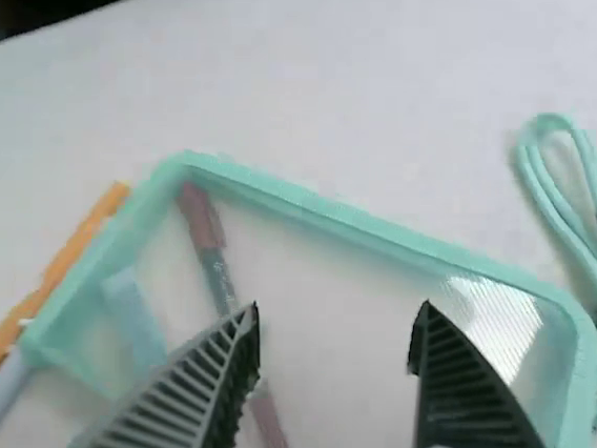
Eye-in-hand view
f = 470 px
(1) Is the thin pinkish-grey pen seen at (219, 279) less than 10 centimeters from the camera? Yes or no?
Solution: no
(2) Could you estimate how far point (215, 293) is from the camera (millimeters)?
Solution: 235 millimeters
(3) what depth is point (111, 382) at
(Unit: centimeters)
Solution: 22.1 centimeters
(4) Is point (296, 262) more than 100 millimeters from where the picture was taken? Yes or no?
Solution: yes
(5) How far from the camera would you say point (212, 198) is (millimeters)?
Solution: 267 millimeters
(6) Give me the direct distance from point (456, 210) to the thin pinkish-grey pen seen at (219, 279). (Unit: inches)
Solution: 4.9 inches
